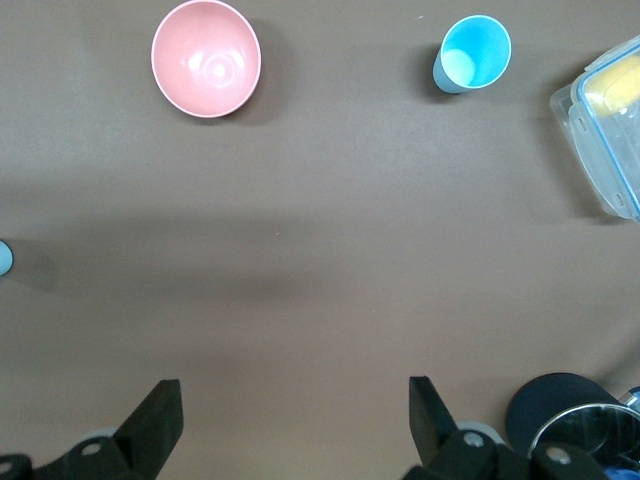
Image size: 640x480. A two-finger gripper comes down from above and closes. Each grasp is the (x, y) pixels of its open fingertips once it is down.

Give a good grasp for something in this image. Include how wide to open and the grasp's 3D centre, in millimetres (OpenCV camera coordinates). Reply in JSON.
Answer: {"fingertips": [[433, 86], [452, 72]], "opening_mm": 27, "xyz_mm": [146, -196, 465]}

